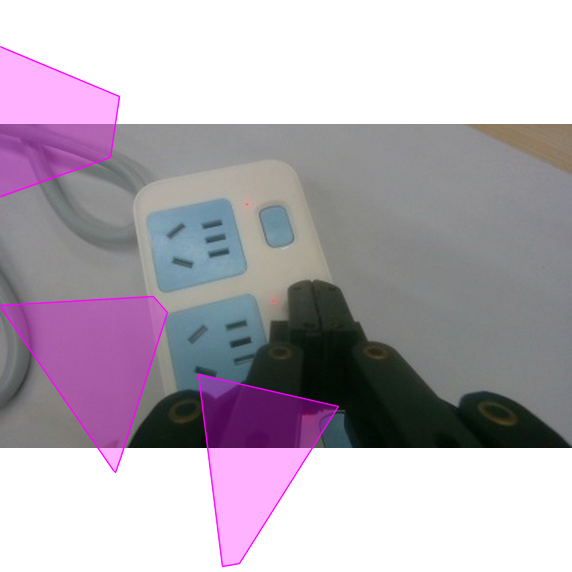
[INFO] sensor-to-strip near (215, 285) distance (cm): 11.2
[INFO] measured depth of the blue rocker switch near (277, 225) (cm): 12.0
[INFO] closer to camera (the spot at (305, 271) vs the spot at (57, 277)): spot at (305, 271)
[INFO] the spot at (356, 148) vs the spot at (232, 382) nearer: spot at (232, 382)
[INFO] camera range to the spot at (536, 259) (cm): 16.0
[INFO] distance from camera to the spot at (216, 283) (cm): 11.2
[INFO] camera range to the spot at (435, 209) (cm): 16.3
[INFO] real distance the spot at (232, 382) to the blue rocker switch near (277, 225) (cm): 6.3
